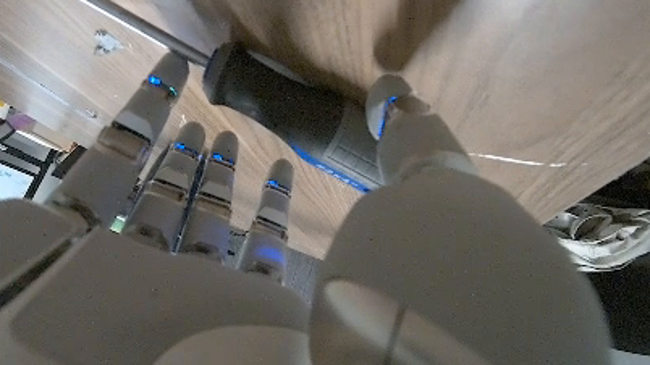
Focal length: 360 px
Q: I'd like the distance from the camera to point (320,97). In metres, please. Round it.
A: About 0.16 metres.
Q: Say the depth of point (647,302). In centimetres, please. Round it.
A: 128 centimetres, roughly.
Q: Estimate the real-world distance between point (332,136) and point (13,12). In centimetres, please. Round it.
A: roughly 22 centimetres
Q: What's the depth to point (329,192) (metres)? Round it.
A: Point (329,192) sits about 0.37 metres away.
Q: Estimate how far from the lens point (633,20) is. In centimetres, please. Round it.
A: It's 10 centimetres away.
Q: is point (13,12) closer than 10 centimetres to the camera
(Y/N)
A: N
